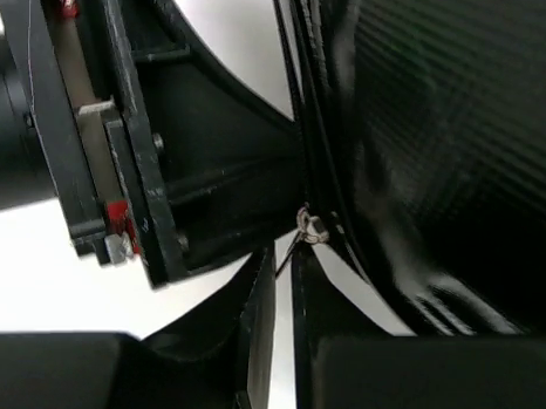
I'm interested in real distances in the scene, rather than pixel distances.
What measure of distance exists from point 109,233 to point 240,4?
203 millimetres

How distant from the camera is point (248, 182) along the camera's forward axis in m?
0.141

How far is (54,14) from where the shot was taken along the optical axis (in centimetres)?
12.6

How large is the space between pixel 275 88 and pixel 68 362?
0.245 metres

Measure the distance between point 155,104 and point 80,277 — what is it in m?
0.171

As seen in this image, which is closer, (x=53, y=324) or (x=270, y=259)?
(x=270, y=259)

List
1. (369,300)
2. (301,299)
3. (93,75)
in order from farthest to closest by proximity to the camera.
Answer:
(369,300), (93,75), (301,299)

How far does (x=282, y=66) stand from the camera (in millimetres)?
267

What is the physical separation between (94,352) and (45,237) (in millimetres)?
271

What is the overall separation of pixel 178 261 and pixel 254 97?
0.054 m

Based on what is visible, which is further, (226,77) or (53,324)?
(53,324)

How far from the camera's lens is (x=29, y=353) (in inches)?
1.34

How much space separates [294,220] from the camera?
5.91 inches

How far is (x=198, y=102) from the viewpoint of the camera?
134mm

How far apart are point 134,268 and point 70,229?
0.425ft

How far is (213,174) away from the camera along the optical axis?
0.135 metres

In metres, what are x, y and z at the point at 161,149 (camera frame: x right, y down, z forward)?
(-0.030, -0.015, 0.126)

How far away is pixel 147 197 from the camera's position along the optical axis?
121 millimetres

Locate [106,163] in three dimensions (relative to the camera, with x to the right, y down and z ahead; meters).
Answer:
(-0.047, -0.012, 0.133)

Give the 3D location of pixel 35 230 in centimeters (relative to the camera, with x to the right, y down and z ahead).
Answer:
(-14.0, 1.5, 28.0)

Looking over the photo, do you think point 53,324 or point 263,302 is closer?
point 263,302

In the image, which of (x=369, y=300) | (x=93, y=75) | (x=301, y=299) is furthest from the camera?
(x=369, y=300)

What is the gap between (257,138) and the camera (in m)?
0.143
